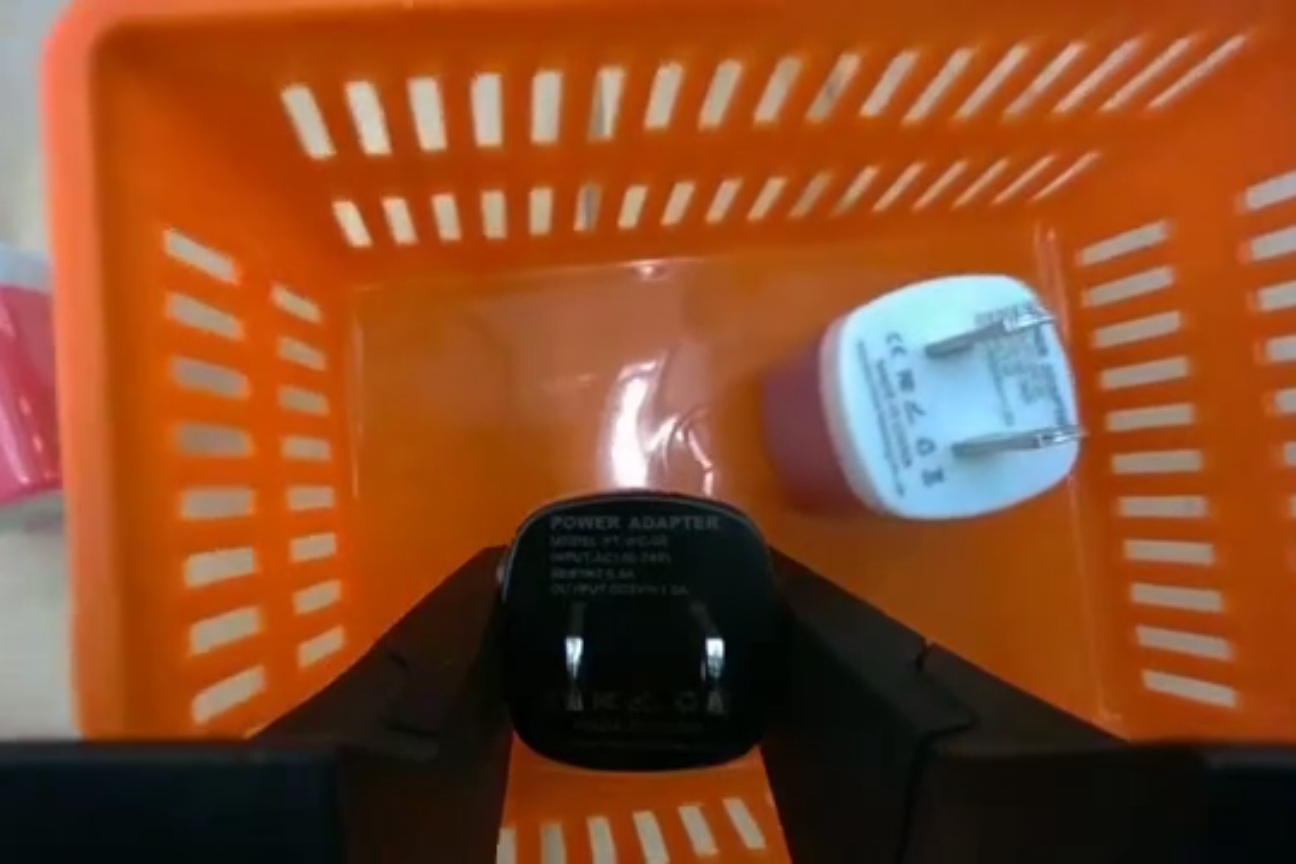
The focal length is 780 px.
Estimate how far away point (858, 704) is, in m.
0.068
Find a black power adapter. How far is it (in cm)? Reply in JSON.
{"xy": [632, 630], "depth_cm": 7.7}
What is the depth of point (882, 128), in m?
0.103
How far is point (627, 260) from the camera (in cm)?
12.5
